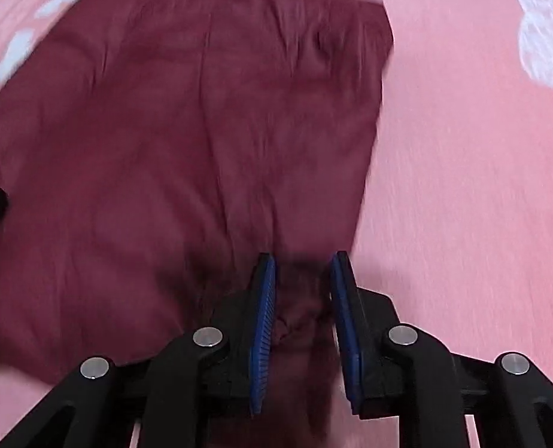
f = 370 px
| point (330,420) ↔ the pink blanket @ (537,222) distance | 14.0 centimetres |
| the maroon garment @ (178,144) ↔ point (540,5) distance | 38.6 centimetres |
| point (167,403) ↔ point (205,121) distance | 12.2 centimetres |
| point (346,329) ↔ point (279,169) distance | 7.9 centimetres |
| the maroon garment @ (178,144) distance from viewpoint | 14.8 centimetres |
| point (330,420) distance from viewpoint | 12.3 centimetres |
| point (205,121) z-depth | 15.5 centimetres |
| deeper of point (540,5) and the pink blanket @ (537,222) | Point (540,5) |
